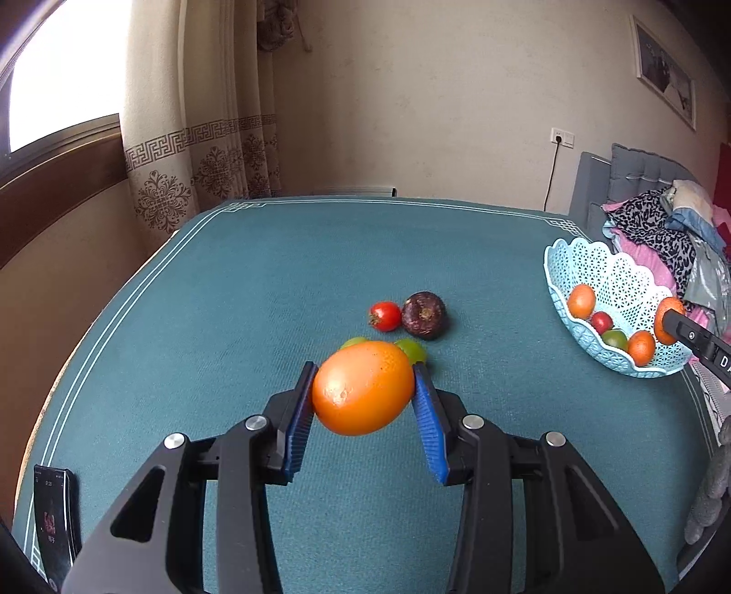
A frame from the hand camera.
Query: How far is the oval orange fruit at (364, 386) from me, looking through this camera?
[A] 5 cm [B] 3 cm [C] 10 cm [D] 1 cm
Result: C
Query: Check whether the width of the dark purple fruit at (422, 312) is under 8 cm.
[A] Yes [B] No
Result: A
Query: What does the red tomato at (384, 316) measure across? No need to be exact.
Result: 3 cm
